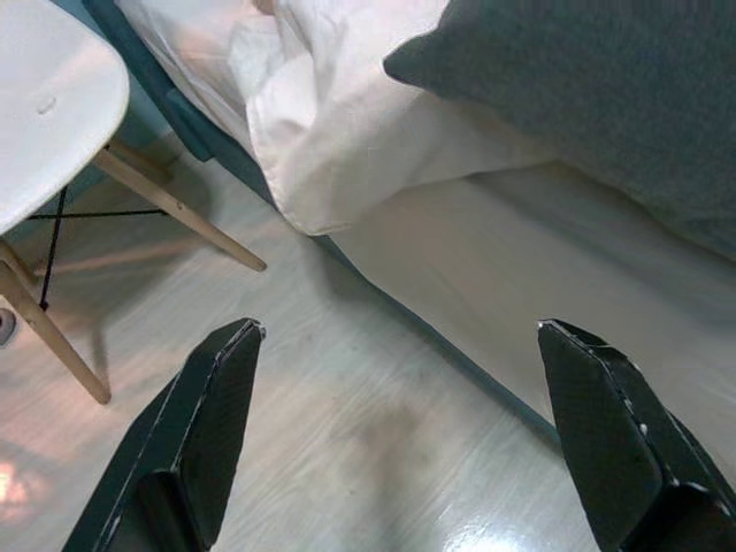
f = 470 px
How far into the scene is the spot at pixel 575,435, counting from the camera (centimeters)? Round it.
9 centimeters
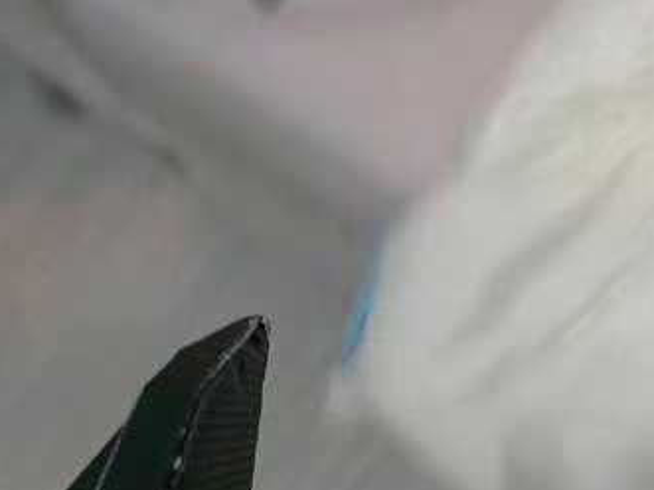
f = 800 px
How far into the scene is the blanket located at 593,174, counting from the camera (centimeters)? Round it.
31 centimeters
